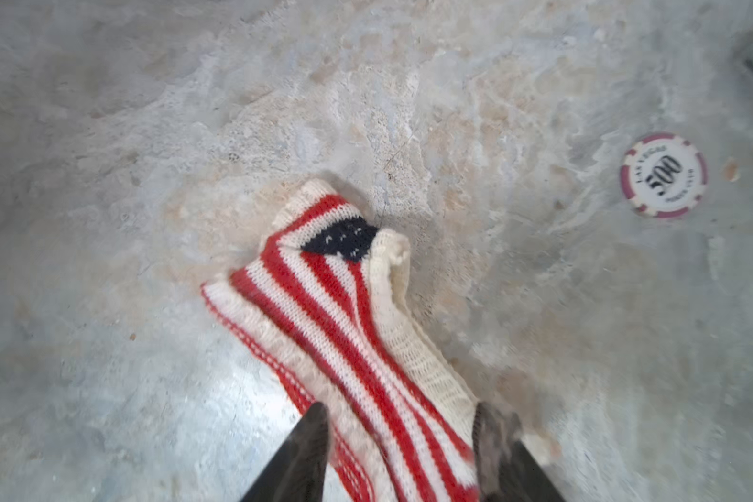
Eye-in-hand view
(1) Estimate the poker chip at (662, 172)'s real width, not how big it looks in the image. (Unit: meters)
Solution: 0.041
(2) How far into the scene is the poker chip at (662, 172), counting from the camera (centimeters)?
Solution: 16.3
